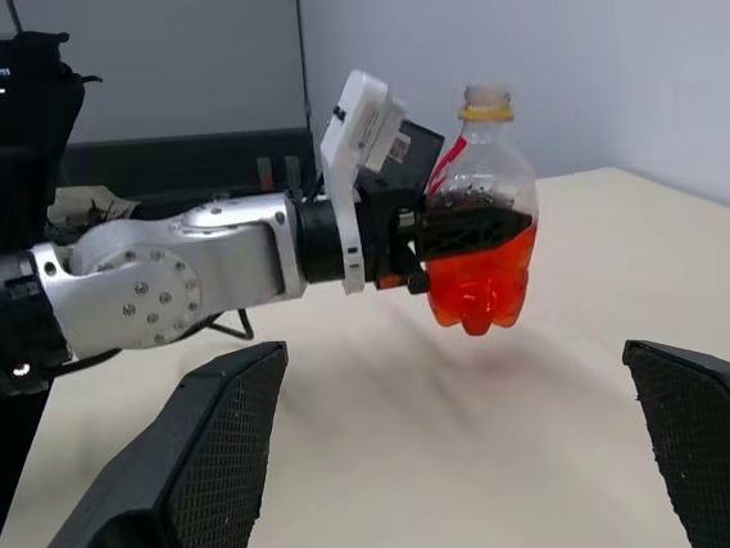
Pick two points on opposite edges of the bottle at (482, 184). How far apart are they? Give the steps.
Actual size ≈ 15.9 cm
Endpoints: (480, 334), (484, 85)
Size in the image = √((484 - 480)² + (334 - 85)²) = 249 px
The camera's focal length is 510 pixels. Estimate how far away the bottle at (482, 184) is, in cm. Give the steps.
Distance from the camera = focal length · actual size / size in the image = 510 · 15.9 / 249 = 32.6 cm
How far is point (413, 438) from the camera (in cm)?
30.8
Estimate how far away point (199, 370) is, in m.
0.080
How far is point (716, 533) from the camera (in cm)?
7.5
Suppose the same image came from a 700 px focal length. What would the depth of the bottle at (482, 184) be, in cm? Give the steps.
Distance from the camera = focal length · actual size / size in the image = 700 · 15.9 / 249 = 44.7 cm
